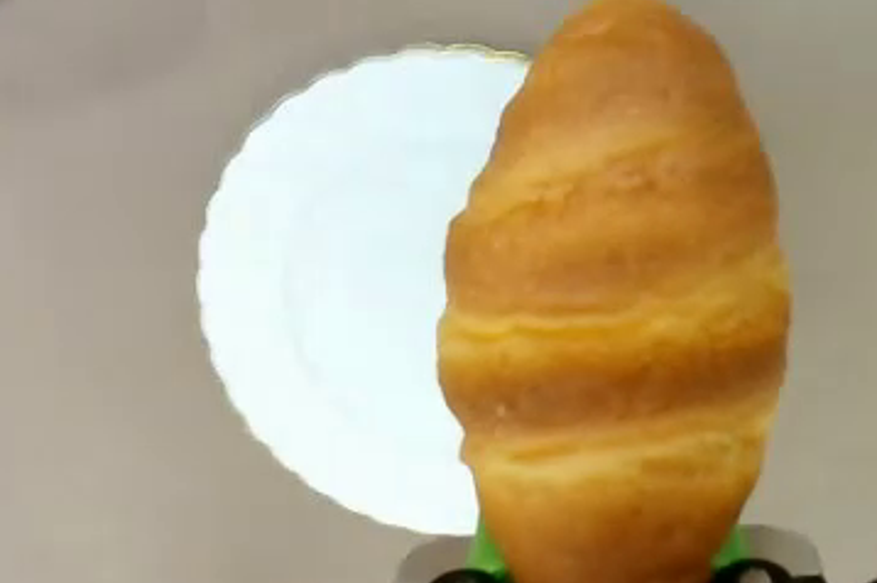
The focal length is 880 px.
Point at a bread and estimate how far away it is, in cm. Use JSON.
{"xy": [616, 268], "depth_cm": 11.6}
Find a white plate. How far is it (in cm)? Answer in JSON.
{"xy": [336, 199], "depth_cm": 35.9}
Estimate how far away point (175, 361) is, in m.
0.40
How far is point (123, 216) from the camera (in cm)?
37.8
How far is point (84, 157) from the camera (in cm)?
37.0
